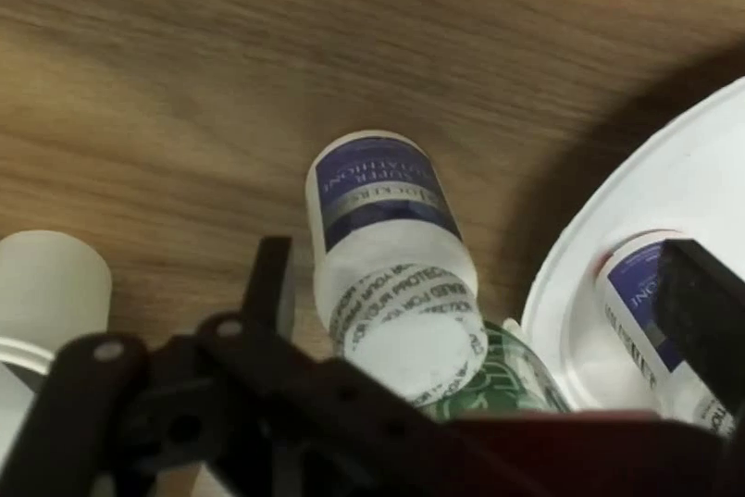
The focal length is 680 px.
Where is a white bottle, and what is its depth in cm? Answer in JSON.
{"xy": [392, 252], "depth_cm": 17.5}
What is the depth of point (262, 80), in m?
0.219
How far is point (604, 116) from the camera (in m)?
0.239
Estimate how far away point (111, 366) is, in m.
0.103
